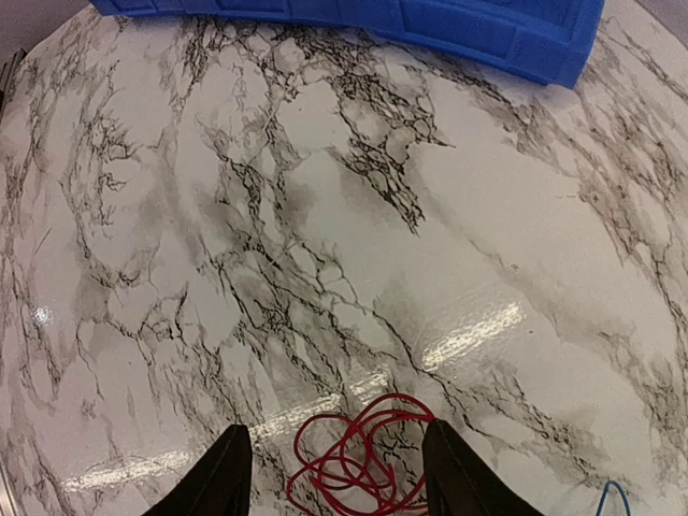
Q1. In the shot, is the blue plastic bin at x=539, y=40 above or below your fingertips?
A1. above

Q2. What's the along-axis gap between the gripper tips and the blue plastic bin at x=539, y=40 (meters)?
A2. roughly 0.13 m

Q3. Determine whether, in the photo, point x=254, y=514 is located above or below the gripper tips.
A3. below

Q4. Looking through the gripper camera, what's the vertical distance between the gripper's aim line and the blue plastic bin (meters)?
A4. 0.12 m up

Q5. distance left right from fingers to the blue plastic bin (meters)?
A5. 0.11 m to the right

